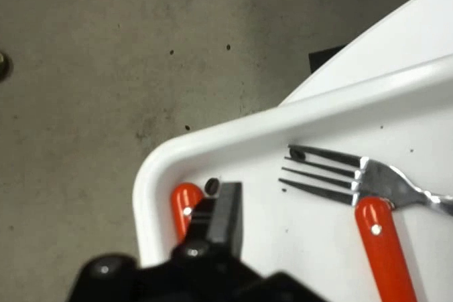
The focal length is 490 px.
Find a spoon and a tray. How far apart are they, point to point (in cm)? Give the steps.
Spoon: at (388, 259), depth ≈ 23.5 cm
Tray: at (309, 240), depth ≈ 25.6 cm
Gap across the image ≈ 3.7 cm
Depth gap = 25.6 - 23.5 = 2.1 cm
Straight-line distance = sqrt(gap across the image^2 + depth gap^2) = sqrt(3.7^2 + 2.1^2) = 4.3 cm
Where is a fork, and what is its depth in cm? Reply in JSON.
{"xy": [402, 185], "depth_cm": 24.6}
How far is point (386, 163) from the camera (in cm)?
25.3
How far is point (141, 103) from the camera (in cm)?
116.2
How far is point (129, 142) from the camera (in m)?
1.15
